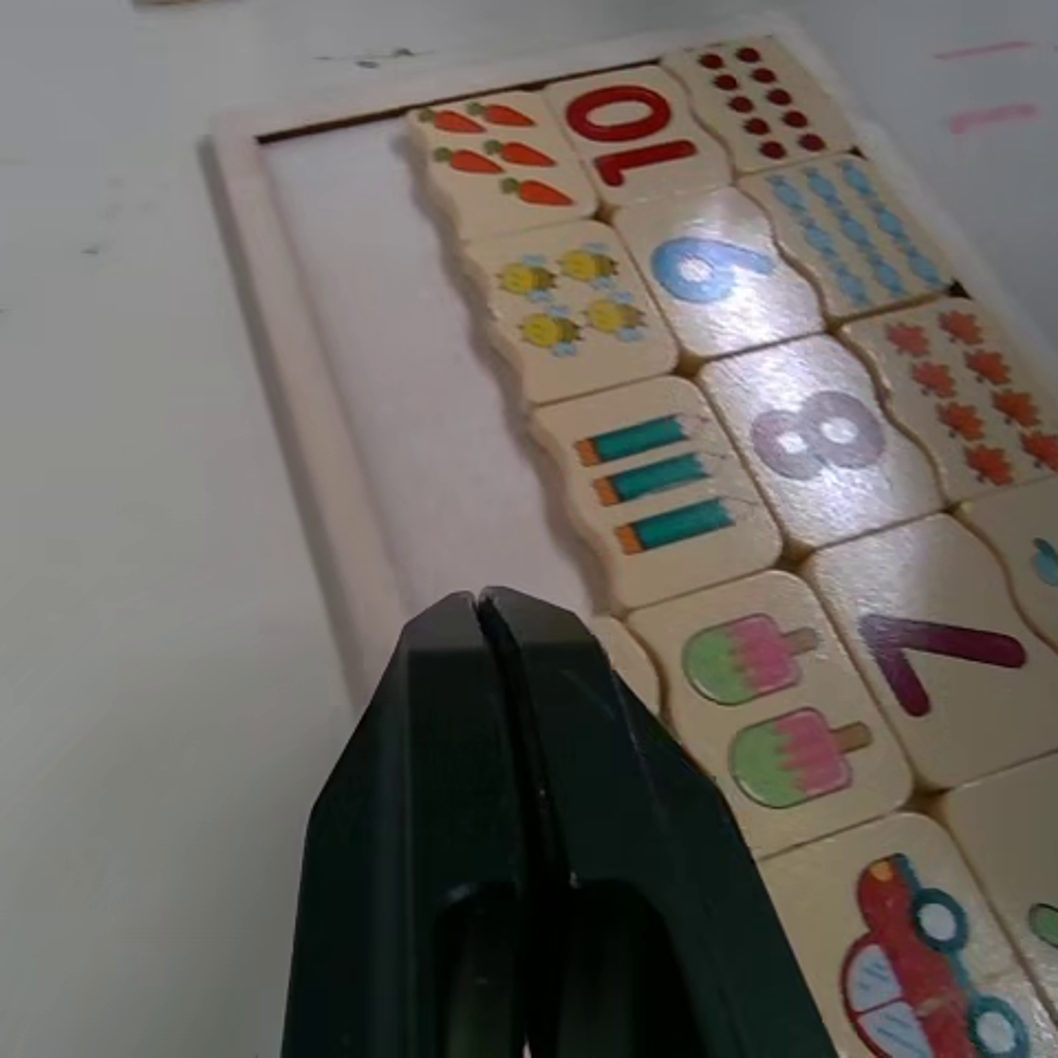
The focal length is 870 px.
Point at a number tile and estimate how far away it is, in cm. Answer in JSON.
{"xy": [979, 699], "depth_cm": 12.1}
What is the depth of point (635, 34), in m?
0.192
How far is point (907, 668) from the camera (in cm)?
12.3
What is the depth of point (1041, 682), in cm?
12.3
